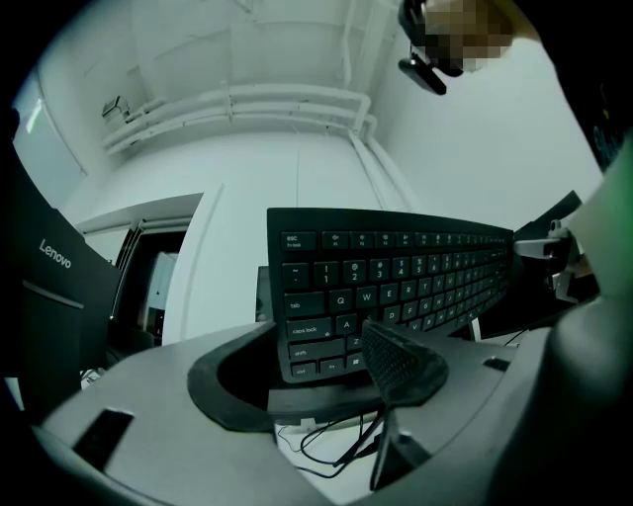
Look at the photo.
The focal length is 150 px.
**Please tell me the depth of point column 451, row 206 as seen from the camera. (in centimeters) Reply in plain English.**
Around 78.3 cm.

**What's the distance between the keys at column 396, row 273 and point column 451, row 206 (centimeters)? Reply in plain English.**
Around 111.8 cm.

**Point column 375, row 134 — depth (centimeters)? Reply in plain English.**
Around 166.2 cm.

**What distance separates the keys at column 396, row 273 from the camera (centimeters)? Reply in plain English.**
It's about 9.6 cm away.

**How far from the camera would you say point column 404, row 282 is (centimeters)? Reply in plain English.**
It's about 9.8 cm away.

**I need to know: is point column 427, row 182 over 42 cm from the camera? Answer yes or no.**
yes

